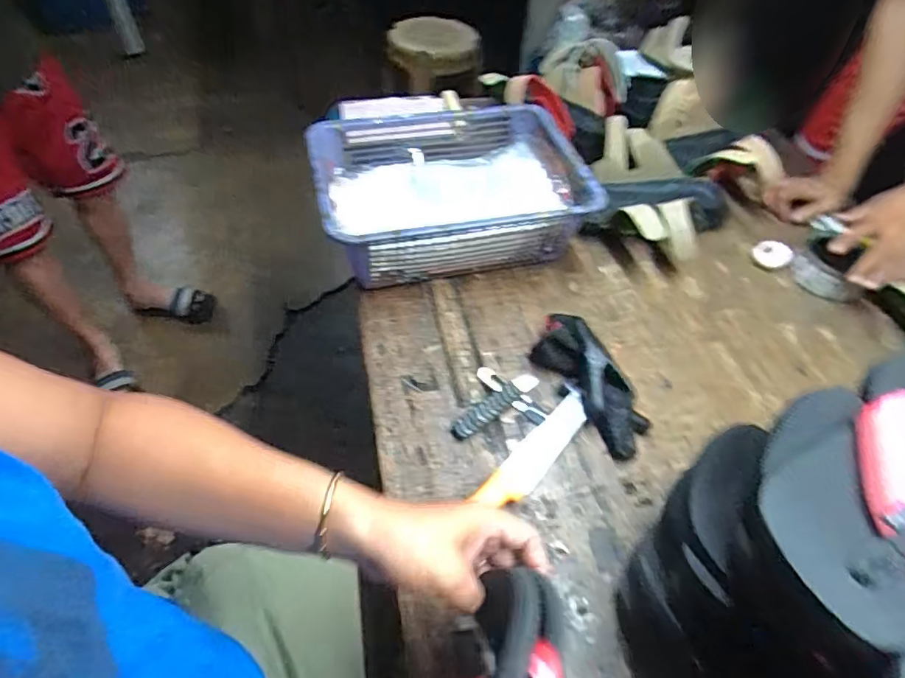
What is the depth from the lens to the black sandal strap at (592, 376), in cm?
58.7
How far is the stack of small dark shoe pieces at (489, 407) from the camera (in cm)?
57.7
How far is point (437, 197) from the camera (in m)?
0.678
